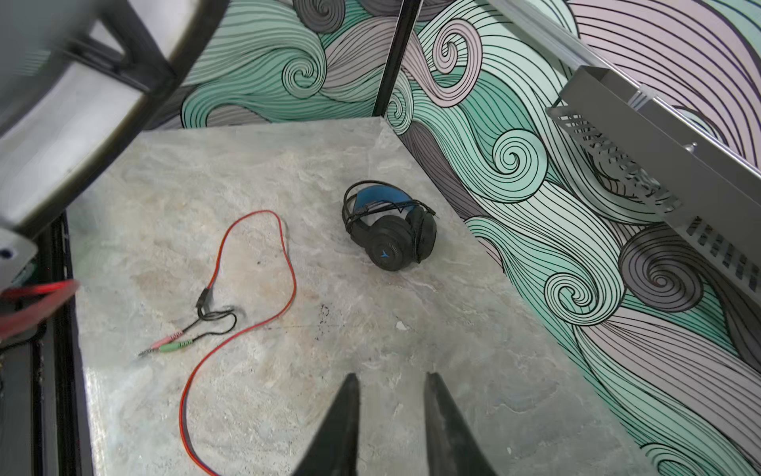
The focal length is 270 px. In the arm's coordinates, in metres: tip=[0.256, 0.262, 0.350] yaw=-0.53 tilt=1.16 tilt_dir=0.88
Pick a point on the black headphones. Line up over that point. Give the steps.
Black headphones: pixel (397, 240)
Where the gripper would land: (297, 440)
Error right in the image ≈ 0.113 m
Error up in the image ≈ 0.268 m
Image right, in the arm's axes = (cos(yaw), sin(yaw)) = (cos(-0.53), sin(-0.53)) = (0.863, -0.506)
Image up, in the arm's axes = (-sin(yaw), cos(yaw)) = (0.506, 0.863)
Move = error right × image right + error up × image up = 0.113 × (0.863, -0.506) + 0.268 × (0.506, 0.863) = (0.233, 0.174) m
Target = tip + move = (0.256, 0.262) + (0.233, 0.174) = (0.489, 0.436) m
Length of the move = √(0.233² + 0.174²) = 0.291 m
Lined up before moving (within 0.02 m)? 0.291 ≥ 0.02, so no
